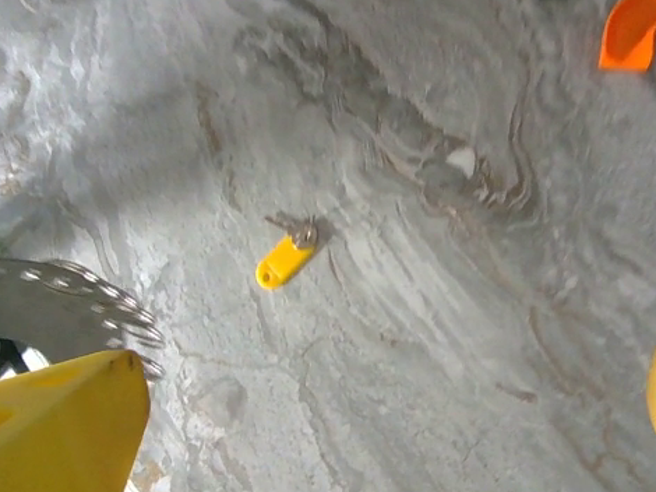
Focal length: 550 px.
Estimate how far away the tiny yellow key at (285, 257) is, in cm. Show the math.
Physical size ≈ 4.6 cm
Edges: (281, 286), (293, 218)
Size in pixels = √((293 - 281)² + (286 - 218)²) = 69 px
Depth = focal length · physical size / size in pixels = 550 · 4.6 / 69 = 36.7 cm
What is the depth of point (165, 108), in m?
0.441
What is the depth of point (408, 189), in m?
0.371
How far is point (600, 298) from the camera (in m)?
0.319
